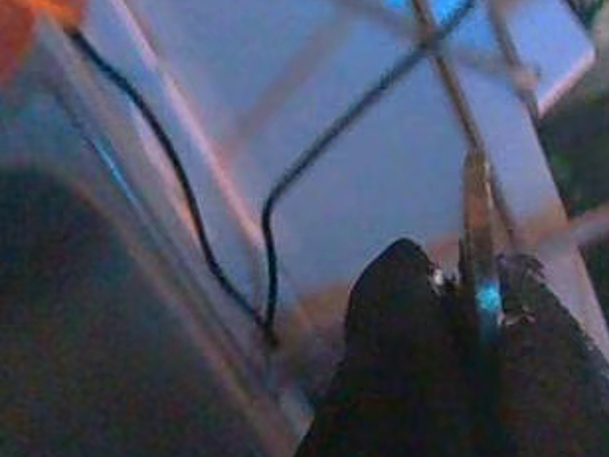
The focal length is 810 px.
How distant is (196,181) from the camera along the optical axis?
1.675 feet

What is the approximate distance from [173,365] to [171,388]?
16 millimetres

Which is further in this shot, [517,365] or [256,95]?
[256,95]

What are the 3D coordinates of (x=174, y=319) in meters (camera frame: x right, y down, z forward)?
(-0.073, 0.052, 0.463)

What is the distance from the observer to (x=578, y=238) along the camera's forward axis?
1.581ft

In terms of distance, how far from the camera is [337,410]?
0.070 metres

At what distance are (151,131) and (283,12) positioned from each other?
10.7 cm

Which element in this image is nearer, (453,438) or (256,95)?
(453,438)

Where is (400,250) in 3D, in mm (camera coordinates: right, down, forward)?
(11, 3, 92)

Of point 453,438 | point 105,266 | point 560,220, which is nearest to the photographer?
point 453,438

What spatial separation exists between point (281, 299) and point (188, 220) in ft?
0.283

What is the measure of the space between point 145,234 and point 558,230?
0.252m

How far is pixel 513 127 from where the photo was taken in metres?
0.499

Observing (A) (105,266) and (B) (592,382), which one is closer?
(B) (592,382)

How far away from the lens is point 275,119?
50.5 centimetres

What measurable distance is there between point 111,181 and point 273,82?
127 millimetres

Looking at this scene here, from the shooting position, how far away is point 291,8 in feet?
1.548

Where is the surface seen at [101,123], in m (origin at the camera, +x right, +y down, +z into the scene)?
(-0.106, -0.055, 0.432)

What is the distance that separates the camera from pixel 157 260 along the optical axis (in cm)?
44.9

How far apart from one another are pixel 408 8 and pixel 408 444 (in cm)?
43.5

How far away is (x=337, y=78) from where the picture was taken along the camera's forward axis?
0.491 metres

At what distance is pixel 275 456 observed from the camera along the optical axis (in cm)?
50.5

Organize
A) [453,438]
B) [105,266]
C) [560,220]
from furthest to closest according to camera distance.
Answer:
[560,220] > [105,266] > [453,438]
